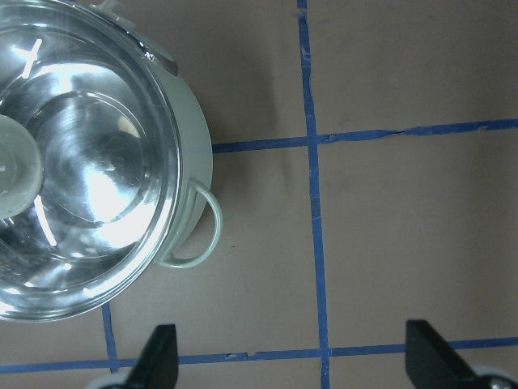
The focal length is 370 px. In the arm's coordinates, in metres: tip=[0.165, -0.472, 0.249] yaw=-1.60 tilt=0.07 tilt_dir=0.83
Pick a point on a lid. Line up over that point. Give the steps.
Lid: at (79, 88)
Going straight down, the gripper lands at: (284, 237)
Error right in the image: about -0.185 m
Error up in the image: about 0.151 m
Image right, in the arm's axes = (cos(yaw), sin(yaw)) = (cos(-1.60), sin(-1.60)) = (-0.029, -1.000)
Image up, in the arm's axes = (-sin(yaw), cos(yaw)) = (1.000, -0.029)
Move = error right * image right + error up * image up = -0.185 * (-0.029, -1.000) + 0.151 * (1.000, -0.029) = (0.156, 0.181) m
Target = tip + move = (0.165, -0.472) + (0.156, 0.181) = (0.321, -0.291) m
Length of the move = sqrt(0.156^2 + 0.181^2) = 0.239 m
Lined up to begin with (within 0.02 m)? 0.239 >= 0.02, so no
